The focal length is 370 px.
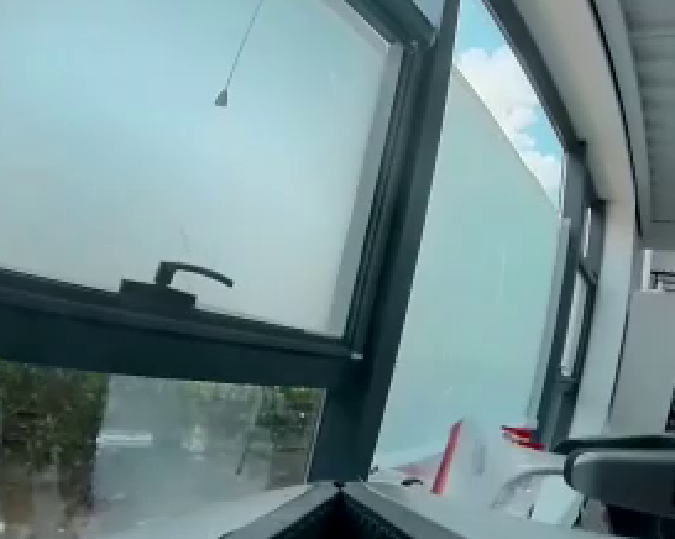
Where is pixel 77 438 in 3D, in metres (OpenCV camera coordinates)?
(-0.411, 0.262, 0.482)

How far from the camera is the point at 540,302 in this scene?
1.93 m

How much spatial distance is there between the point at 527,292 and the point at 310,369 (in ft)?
4.73

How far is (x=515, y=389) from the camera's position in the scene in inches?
69.88

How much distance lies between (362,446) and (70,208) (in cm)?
71.5

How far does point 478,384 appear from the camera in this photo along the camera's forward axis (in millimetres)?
1415

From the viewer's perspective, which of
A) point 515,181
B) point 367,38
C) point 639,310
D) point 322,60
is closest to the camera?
point 322,60

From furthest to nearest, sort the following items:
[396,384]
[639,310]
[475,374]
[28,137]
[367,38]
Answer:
[639,310]
[475,374]
[396,384]
[367,38]
[28,137]

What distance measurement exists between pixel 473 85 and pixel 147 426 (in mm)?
1484

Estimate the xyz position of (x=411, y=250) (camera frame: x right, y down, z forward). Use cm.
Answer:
(16.7, -4.3, 83.5)

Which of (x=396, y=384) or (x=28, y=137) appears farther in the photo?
(x=396, y=384)

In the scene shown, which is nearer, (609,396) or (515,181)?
(515,181)

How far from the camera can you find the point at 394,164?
32.54 inches

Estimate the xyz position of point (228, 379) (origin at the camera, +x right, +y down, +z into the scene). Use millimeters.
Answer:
(-182, 182, 590)

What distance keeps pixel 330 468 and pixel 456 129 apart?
1.07 meters

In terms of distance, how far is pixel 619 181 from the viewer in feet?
7.90

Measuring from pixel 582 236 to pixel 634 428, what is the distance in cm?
156.0

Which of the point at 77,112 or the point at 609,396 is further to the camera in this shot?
the point at 609,396

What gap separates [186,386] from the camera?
0.61 metres

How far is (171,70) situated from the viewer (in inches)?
21.87

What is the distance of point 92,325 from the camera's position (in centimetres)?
44.1

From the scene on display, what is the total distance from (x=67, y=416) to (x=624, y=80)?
258.9 cm

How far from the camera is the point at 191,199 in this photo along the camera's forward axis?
60.0cm
